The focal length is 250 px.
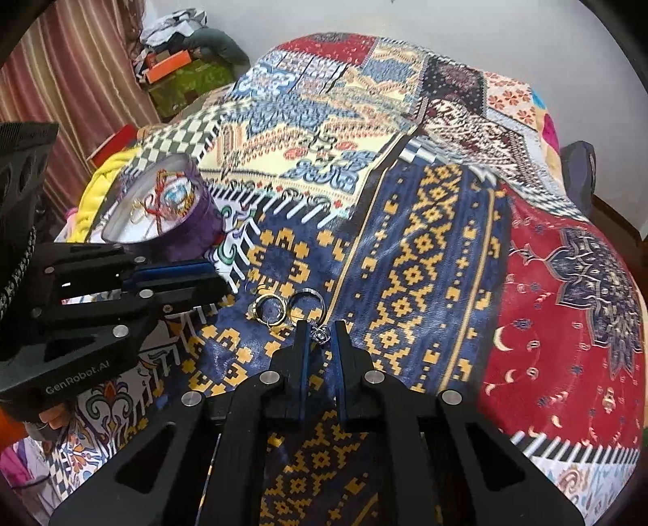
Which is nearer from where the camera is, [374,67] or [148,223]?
[148,223]

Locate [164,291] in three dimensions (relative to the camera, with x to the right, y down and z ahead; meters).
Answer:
(-0.075, 0.012, 0.108)

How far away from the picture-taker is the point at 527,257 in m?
0.107

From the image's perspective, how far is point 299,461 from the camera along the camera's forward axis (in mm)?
94

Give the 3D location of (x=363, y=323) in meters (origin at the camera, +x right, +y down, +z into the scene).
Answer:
(0.026, 0.029, 0.128)

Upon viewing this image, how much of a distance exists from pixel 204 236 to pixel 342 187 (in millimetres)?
93

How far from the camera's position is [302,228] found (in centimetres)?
14.4

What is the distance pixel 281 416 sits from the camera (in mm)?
68

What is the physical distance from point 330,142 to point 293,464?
8.20 inches

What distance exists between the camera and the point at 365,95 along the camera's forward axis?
382 millimetres

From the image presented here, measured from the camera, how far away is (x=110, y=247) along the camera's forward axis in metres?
0.122

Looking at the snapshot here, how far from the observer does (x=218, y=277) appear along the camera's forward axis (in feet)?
0.438

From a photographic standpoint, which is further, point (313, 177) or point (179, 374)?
point (313, 177)

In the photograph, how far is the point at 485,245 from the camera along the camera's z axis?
0.116 metres

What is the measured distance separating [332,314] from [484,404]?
3.61 inches

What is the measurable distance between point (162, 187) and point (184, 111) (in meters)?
1.073

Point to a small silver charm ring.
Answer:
(322, 334)

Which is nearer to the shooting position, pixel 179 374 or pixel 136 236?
pixel 179 374
